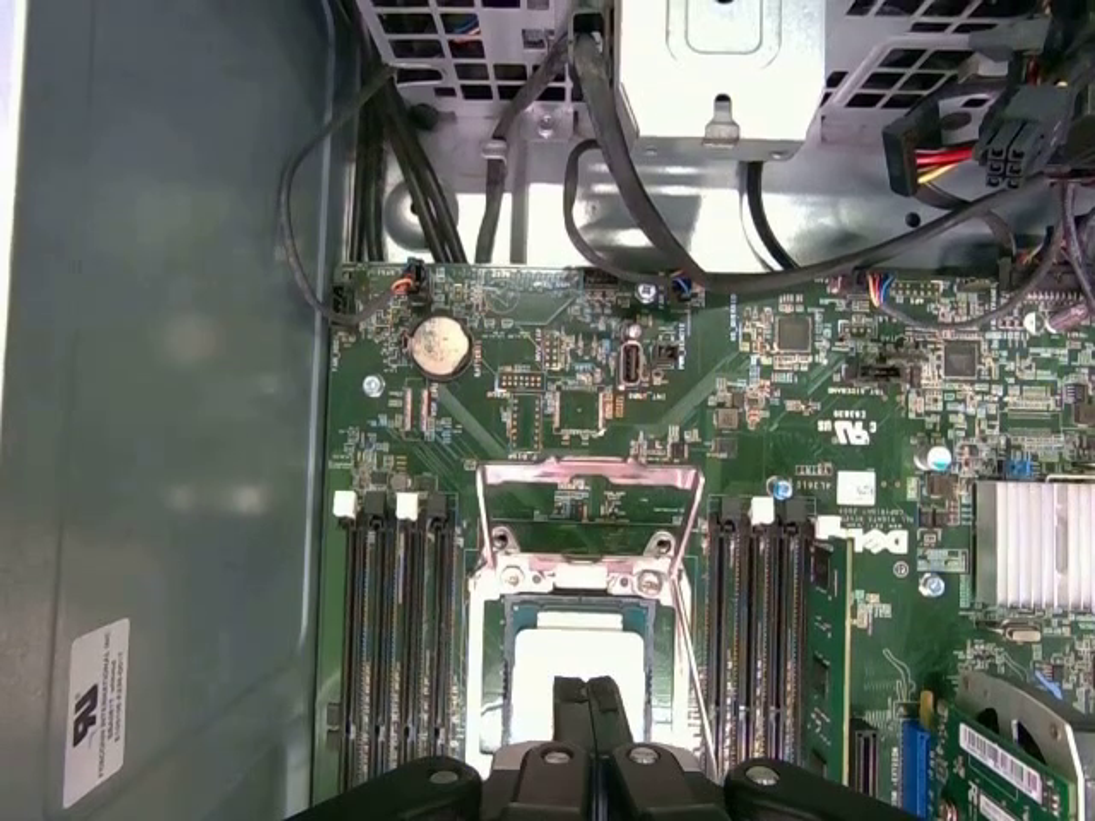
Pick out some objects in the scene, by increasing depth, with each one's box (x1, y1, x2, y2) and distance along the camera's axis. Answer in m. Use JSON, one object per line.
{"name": "black cable", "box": [575, 36, 1045, 296], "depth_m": 0.166}
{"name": "black cable", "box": [563, 140, 669, 286], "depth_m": 0.198}
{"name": "green expansion card", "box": [313, 265, 1095, 821], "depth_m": 0.219}
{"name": "silver heatsink", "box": [975, 482, 1095, 612], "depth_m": 0.221}
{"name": "blue connector slot", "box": [902, 720, 932, 819], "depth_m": 0.221}
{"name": "black cable", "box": [1061, 185, 1095, 316], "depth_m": 0.224}
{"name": "black cable", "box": [878, 183, 1073, 332], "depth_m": 0.224}
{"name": "black RAM slot", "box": [707, 505, 744, 771], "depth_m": 0.224}
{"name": "black cable", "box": [476, 26, 568, 263], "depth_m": 0.226}
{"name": "black cable", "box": [277, 67, 394, 325], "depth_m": 0.228}
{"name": "black RAM slot", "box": [778, 520, 813, 763], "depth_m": 0.228}
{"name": "black RAM slot", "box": [763, 527, 789, 759], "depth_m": 0.229}
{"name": "black RAM slot", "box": [731, 522, 755, 766], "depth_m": 0.229}
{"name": "black RAM slot", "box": [748, 527, 775, 758], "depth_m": 0.229}
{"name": "black RAM slot", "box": [339, 518, 370, 789], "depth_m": 0.231}
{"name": "black RAM slot", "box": [364, 518, 399, 778], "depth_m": 0.232}
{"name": "black RAM slot", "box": [424, 494, 457, 756], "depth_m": 0.232}
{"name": "black RAM slot", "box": [395, 522, 428, 765], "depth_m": 0.233}
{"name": "black cable", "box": [746, 162, 799, 270], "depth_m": 0.243}

